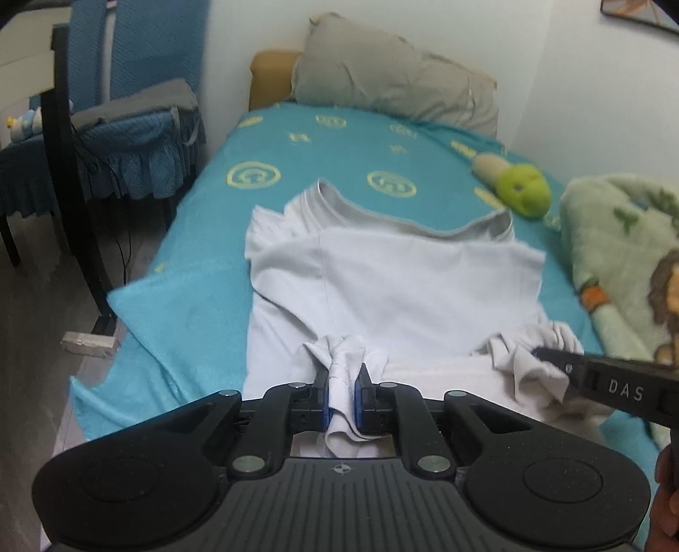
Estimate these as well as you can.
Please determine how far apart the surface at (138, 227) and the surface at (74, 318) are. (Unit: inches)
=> Roughly 15.8 inches.
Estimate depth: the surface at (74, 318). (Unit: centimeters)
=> The camera is 63.1 centimeters from the surface at (74, 318).
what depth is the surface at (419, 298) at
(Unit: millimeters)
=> It's about 227 millimeters away.
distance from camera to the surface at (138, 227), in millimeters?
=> I'd say 903 millimeters.
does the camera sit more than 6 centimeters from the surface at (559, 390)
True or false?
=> True
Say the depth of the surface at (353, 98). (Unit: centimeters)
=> Somewhere near 80.0 centimeters.
